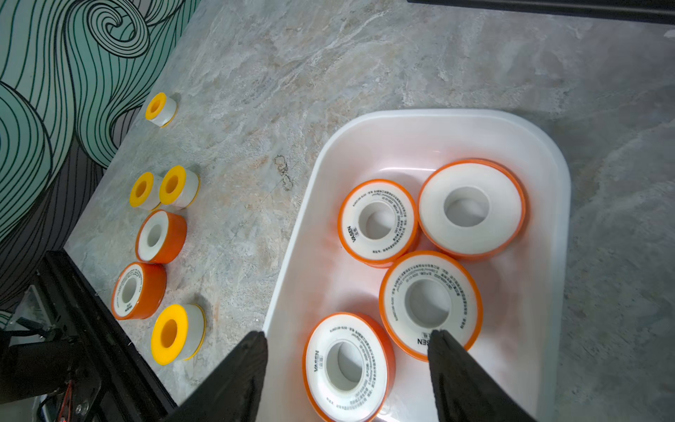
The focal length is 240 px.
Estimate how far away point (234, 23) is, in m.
0.47
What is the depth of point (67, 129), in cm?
49.6
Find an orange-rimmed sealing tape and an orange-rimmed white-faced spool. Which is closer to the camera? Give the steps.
Orange-rimmed sealing tape: pixel (160, 239), depth ≈ 33.0 cm
Orange-rimmed white-faced spool: pixel (430, 295), depth ≈ 17.9 cm
Depths: 17.9 < 33.0
Answer: orange-rimmed white-faced spool
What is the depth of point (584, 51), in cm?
20.0
